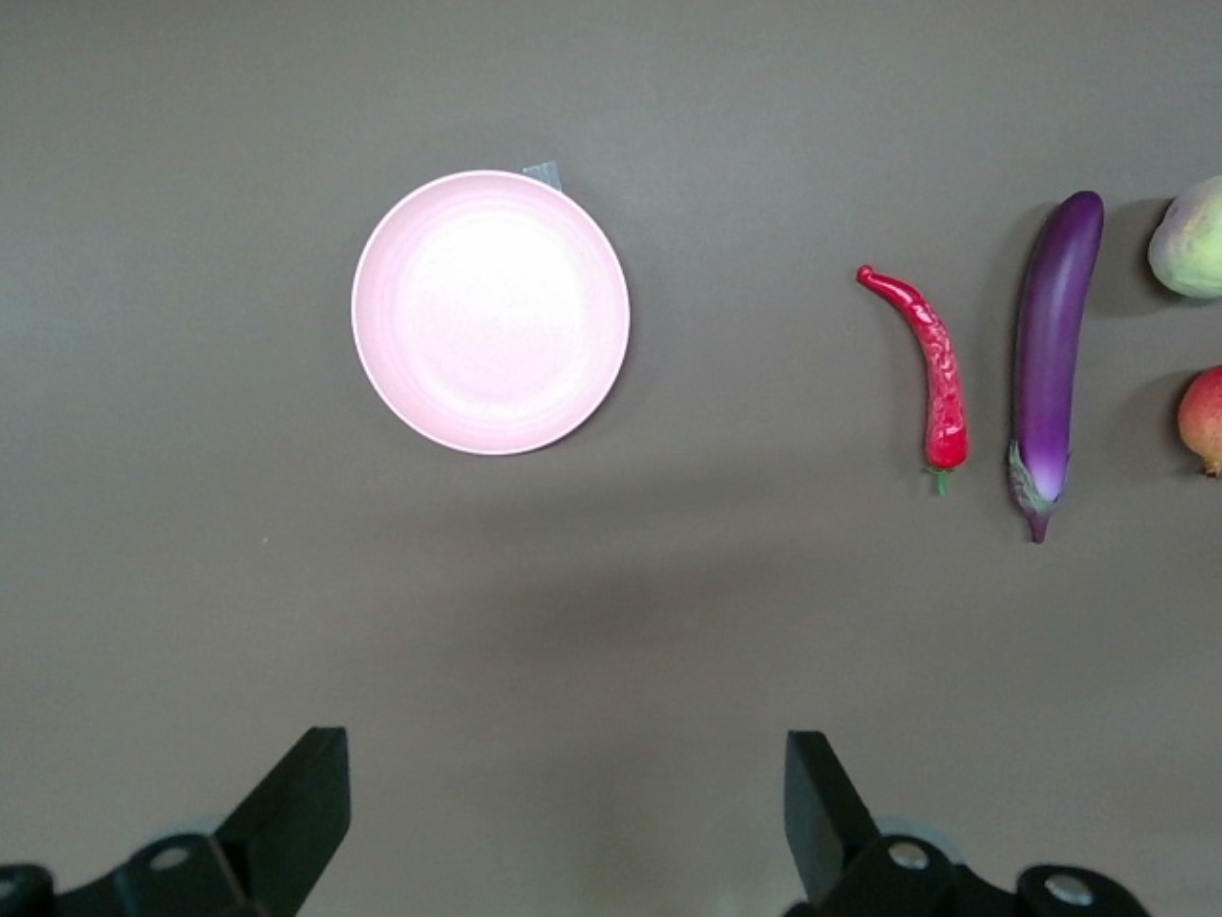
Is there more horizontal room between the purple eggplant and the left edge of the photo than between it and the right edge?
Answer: Yes
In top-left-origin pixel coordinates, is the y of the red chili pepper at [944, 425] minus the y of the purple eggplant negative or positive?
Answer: Positive
